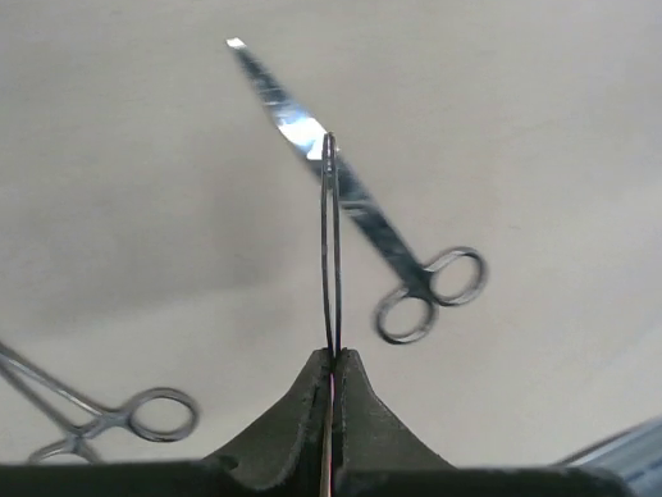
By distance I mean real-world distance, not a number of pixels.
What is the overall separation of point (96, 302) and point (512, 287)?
0.165 metres

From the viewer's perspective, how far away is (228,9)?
13.4 cm

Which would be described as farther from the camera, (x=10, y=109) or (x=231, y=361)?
(x=231, y=361)

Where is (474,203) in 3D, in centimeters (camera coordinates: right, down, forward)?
(5.5, -1.7, 18.9)

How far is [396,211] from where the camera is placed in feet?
0.592

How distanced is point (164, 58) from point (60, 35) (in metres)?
0.023

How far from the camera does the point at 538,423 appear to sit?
28.0 centimetres

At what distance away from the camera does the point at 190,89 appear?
14.1cm

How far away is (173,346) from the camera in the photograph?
0.591 feet

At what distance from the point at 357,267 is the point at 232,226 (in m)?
0.050

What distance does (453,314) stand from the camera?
215 millimetres

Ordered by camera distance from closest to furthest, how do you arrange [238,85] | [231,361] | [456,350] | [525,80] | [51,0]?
1. [51,0]
2. [238,85]
3. [525,80]
4. [231,361]
5. [456,350]

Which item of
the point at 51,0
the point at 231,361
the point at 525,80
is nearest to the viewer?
the point at 51,0

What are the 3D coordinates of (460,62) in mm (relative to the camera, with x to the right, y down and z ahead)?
(41, -59, 159)

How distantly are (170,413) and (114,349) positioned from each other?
38 mm

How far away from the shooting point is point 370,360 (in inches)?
8.41

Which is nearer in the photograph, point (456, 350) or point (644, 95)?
point (644, 95)

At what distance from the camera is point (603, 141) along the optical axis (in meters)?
0.192

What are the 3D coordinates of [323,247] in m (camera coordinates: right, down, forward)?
(-0.002, 0.000, 0.179)

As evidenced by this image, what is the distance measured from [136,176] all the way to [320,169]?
5.5 cm

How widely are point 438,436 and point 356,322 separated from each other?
0.100 m

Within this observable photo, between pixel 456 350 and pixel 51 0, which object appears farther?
pixel 456 350

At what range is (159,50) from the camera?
13.4cm
